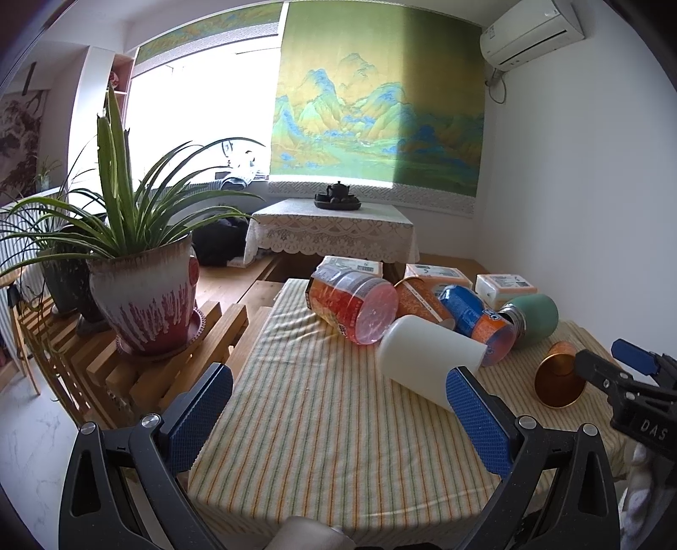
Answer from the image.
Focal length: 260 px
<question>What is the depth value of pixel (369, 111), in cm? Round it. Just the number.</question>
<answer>140</answer>
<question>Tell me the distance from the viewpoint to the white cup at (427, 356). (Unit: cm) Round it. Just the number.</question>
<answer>22</answer>
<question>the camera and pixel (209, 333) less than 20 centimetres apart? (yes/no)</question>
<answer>No.</answer>
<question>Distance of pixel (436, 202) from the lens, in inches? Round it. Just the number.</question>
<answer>65</answer>
